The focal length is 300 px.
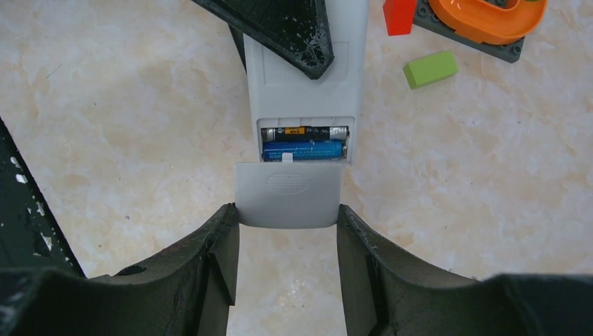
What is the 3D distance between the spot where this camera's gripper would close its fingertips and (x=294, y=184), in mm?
15

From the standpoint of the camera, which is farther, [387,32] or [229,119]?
[387,32]

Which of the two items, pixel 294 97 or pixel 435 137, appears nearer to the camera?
pixel 294 97

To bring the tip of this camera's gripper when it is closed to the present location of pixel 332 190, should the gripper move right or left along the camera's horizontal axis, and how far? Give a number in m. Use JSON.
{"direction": "right", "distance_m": 0.021}

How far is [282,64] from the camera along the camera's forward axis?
13.4cm

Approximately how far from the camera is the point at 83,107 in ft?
0.932

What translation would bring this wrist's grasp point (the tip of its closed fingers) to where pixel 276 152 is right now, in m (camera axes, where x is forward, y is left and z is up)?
(0.008, 0.006, 0.030)

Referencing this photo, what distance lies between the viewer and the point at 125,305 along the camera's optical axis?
0.046m

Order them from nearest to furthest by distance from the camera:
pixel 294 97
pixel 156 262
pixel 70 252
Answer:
pixel 156 262, pixel 294 97, pixel 70 252

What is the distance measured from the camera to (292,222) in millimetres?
151

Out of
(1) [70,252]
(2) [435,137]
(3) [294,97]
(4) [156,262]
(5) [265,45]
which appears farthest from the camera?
(2) [435,137]

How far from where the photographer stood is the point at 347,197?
0.303 m

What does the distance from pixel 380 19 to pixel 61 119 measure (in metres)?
0.335

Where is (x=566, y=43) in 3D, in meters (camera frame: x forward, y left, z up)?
(0.345, -0.311, 0.146)

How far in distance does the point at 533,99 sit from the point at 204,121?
0.359 m

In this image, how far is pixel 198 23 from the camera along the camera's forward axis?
0.303 meters

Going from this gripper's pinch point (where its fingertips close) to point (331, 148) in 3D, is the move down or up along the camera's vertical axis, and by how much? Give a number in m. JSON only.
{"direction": "up", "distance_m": 0.031}

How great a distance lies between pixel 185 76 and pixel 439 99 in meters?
0.264

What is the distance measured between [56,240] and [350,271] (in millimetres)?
290

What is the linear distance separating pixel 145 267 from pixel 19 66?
0.327 meters

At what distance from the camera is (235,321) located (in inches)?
11.09

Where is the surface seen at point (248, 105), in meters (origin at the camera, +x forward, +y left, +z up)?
(0.301, 0.048, 0.064)

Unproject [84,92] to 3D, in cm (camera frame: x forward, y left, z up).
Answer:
(28.5, 20.3, 7.4)

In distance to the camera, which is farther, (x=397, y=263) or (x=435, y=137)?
(x=435, y=137)

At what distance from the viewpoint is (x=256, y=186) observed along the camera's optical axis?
0.473 feet

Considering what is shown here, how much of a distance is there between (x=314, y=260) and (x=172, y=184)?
0.506ft

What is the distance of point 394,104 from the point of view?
31.7cm
